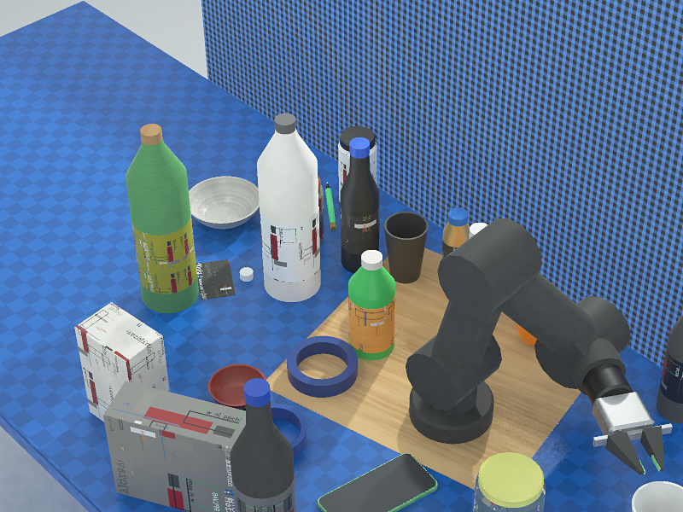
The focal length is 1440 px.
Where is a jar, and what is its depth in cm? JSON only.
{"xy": [510, 485], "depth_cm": 178.8}
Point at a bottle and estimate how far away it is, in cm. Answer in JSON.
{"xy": [289, 214], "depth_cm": 209.8}
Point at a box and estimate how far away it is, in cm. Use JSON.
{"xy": [119, 356], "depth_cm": 188.8}
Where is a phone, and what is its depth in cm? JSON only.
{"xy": [382, 488], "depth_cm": 191.6}
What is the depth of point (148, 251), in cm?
211.8
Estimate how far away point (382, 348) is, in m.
2.100
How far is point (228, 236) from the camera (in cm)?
233.2
